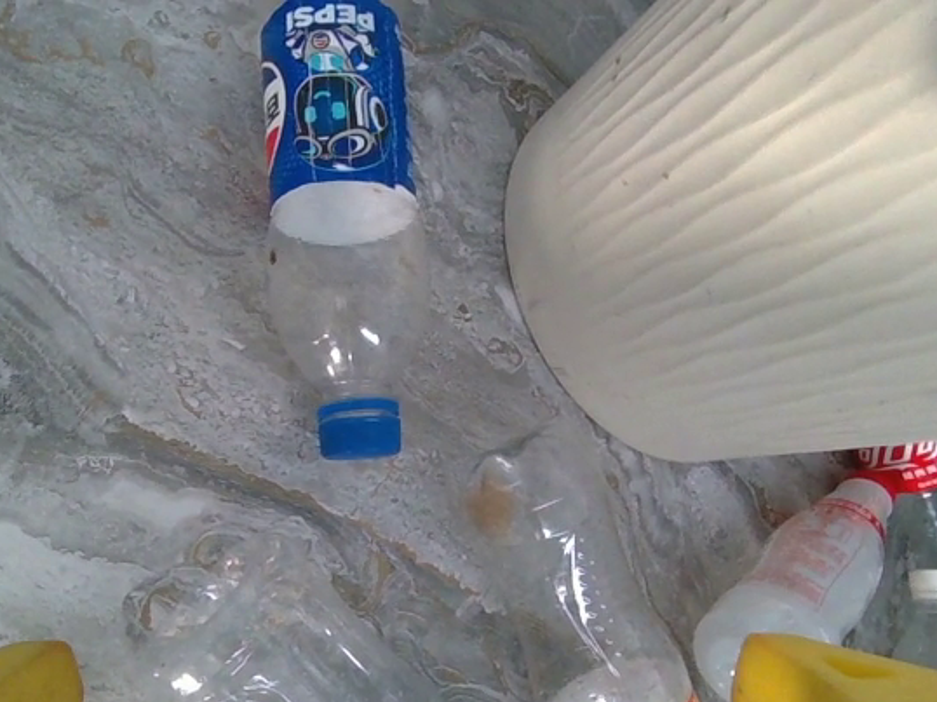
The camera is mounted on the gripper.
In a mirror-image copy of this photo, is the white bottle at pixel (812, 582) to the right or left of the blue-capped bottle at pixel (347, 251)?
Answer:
left
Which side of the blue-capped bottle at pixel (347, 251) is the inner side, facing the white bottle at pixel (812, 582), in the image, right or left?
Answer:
right
